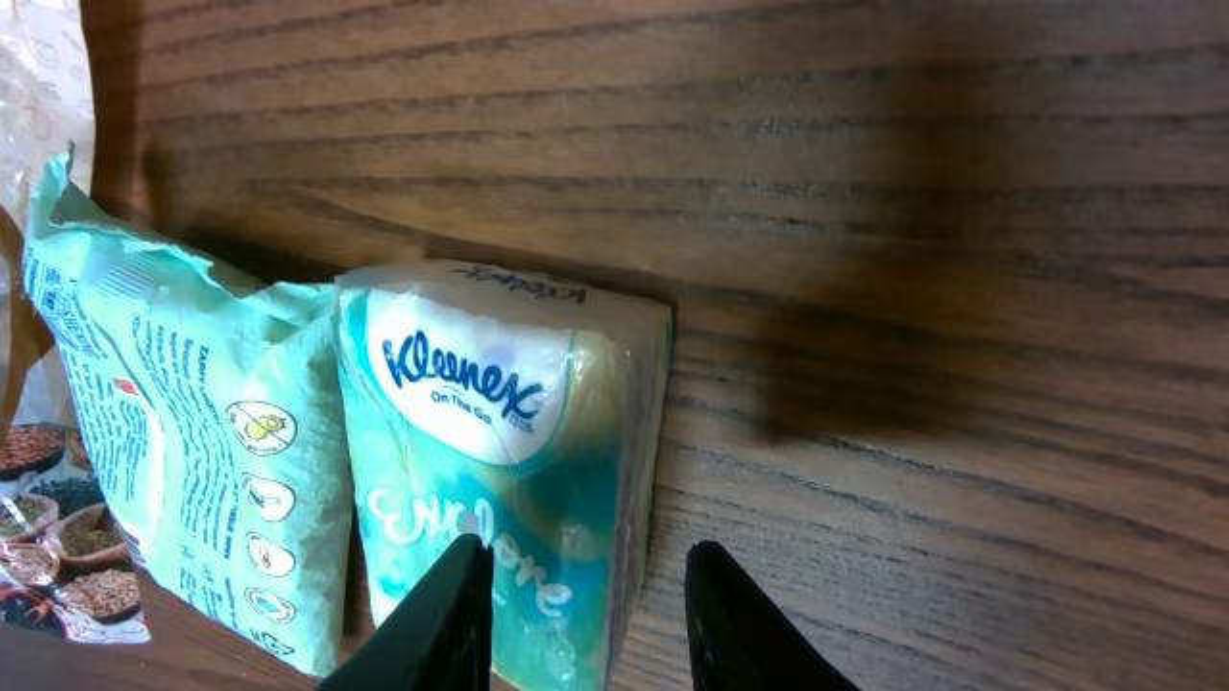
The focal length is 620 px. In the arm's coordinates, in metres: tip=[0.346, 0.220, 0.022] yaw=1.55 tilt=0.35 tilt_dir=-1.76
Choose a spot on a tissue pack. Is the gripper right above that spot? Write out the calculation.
Tissue pack: at (506, 363)
Going straight down, the gripper lands at: (616, 554)
Error right in the picture ≈ -0.016 m
Error up in the picture ≈ 0.032 m
Picture right, in the arm's axes = (cos(yaw), sin(yaw)) = (cos(1.55), sin(1.55)) = (0.021, 1.000)
Picture up, in the arm's axes = (-sin(yaw), cos(yaw)) = (-1.000, 0.021)
Move = error right × picture right + error up × picture up = -0.016 × (0.021, 1.000) + 0.032 × (-1.000, 0.021) = (-0.032, -0.015) m
Target = tip + move = (0.346, 0.220) + (-0.032, -0.015) = (0.314, 0.205) m
Distance to move = √((-0.032)² + (-0.015)²) = 0.035 m
Lined up (within 0.02 m)? 0.035 ≥ 0.02, so no
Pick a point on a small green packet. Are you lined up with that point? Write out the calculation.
Small green packet: at (194, 346)
Going straight down, the gripper lands at: (616, 554)
Error right in the picture ≈ -0.079 m
Error up in the picture ≈ 0.026 m
Picture right, in the arm's axes = (cos(yaw), sin(yaw)) = (cos(1.55), sin(1.55)) = (0.021, 1.000)
Picture up, in the arm's axes = (-sin(yaw), cos(yaw)) = (-1.000, 0.021)
Move = error right × picture right + error up × picture up = -0.079 × (0.021, 1.000) + 0.026 × (-1.000, 0.021) = (-0.028, -0.078) m
Target = tip + move = (0.346, 0.220) + (-0.028, -0.078) = (0.318, 0.142) m
Distance to move = √((-0.028)² + (-0.078)²) = 0.083 m
Lined up (within 0.02 m)? 0.083 ≥ 0.02, so no
